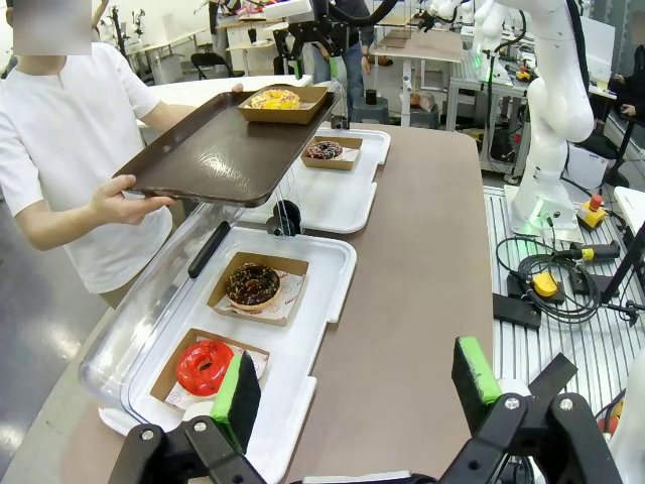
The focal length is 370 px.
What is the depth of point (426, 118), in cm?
234.6
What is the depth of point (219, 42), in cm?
387.7
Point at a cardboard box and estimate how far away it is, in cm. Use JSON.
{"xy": [353, 143], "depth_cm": 101.4}
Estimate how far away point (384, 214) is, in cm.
81.0
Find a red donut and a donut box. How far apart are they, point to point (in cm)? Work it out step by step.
Red donut: pixel (203, 365), depth ~ 49.0 cm
Donut box: pixel (292, 271), depth ~ 65.0 cm
Difference across the image ~ 17.5 cm
Depth difference = 65.0 - 49.0 = 16.0 cm
Distance = sqrt(difference across the image**2 + depth difference**2) = sqrt(17.5**2 + 16.0**2) = 23.7 cm
